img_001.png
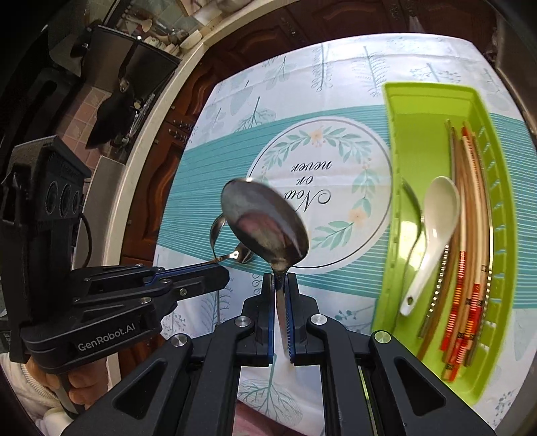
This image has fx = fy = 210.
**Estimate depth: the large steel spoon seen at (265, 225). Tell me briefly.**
10.3 centimetres, roughly.

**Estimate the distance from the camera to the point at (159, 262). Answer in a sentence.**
I'd estimate 39.0 centimetres.

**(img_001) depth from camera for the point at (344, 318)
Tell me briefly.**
Around 18.2 centimetres.

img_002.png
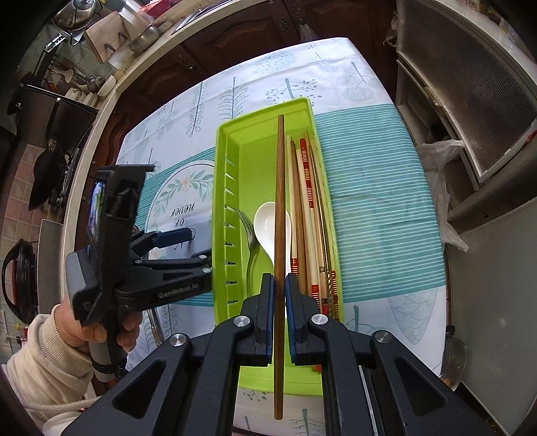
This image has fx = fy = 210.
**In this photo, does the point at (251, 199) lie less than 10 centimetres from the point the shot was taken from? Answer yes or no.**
No

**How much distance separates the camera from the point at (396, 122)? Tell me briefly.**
20.1 centimetres, roughly.

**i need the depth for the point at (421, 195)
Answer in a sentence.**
The depth is 17.8 centimetres.

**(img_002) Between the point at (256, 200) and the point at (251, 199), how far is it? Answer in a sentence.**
It comes to 0.8 centimetres.

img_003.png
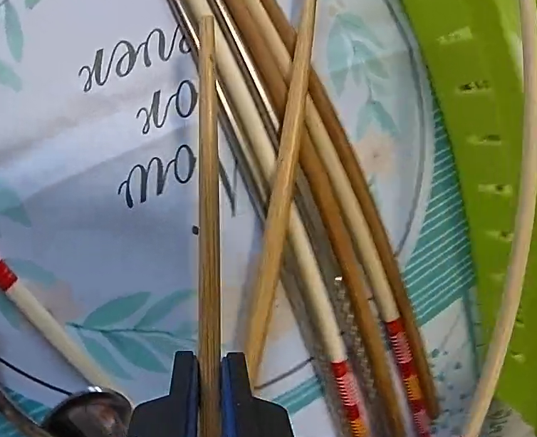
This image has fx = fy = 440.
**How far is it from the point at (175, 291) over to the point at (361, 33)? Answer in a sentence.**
It's about 11.8 centimetres.

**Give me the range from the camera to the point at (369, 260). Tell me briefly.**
Close to 15.6 centimetres.

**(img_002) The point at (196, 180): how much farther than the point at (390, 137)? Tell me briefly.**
by 8.8 centimetres

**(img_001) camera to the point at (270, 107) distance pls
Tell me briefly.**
Around 31.1 centimetres.

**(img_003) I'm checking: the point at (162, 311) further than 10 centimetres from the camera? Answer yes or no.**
Yes

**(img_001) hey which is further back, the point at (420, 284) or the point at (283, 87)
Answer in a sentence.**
The point at (283, 87), it's more distant.

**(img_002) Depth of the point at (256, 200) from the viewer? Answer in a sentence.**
That's 23.8 centimetres.

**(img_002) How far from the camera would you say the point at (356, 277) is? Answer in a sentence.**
Its depth is about 18.8 centimetres.

